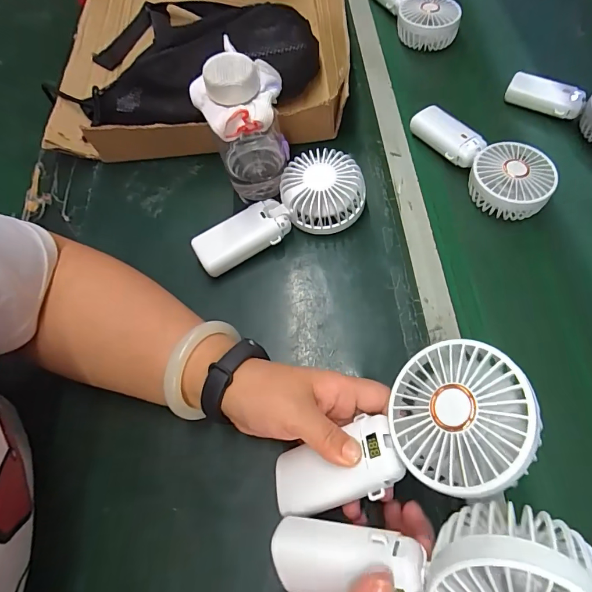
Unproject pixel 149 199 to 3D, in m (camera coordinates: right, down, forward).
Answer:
(-0.156, -0.110, 0.451)

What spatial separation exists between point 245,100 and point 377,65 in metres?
0.277

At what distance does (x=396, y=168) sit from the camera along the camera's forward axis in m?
0.441

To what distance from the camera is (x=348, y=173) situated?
38.3cm

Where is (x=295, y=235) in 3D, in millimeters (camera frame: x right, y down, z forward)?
(3, -67, 414)

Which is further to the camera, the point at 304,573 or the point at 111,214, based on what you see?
the point at 111,214

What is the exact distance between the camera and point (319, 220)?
39.4 cm

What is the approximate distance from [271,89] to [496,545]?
0.349 metres

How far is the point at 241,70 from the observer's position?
1.020 feet

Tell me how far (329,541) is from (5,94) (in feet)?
6.355

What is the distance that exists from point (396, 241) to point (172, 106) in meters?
0.298

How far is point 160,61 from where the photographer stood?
436mm

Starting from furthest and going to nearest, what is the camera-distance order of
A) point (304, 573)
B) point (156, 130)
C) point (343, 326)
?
point (156, 130)
point (343, 326)
point (304, 573)

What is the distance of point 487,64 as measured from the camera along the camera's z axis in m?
0.535

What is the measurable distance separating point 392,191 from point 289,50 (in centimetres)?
21.6

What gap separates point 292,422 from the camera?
0.267 metres

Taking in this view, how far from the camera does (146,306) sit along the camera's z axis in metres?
0.342

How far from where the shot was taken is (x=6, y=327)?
30.8 cm

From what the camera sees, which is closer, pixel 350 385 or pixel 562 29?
pixel 350 385

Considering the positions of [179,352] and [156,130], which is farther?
[156,130]

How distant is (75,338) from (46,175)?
255mm

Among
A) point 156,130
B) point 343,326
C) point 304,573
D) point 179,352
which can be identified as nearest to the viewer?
point 304,573

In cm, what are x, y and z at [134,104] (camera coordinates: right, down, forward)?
(-17.7, -22.0, 45.4)
